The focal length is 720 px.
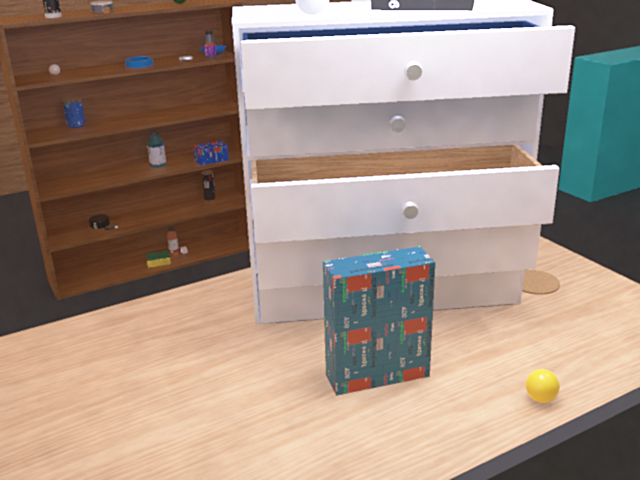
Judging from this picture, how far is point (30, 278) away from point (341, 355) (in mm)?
2374

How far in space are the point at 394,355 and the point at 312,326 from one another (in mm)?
238

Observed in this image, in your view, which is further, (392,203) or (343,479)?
(392,203)

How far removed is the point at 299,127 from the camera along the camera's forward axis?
120.8cm

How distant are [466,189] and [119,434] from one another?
670mm

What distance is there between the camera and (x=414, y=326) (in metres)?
1.160

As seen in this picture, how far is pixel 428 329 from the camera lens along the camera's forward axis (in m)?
1.171

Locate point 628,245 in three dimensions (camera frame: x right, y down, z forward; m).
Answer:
(1.406, 0.025, 3.270)

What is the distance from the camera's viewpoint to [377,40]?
41.60 inches

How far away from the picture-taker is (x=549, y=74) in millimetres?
1106

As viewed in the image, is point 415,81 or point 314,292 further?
point 314,292

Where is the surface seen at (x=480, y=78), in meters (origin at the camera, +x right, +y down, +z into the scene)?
(0.245, -0.247, 1.097)

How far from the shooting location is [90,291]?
9.879 ft

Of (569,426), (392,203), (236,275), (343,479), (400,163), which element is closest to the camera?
(569,426)

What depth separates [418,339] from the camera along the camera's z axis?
1.174 metres

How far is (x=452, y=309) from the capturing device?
55.49 inches

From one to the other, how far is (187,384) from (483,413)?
1.605 ft
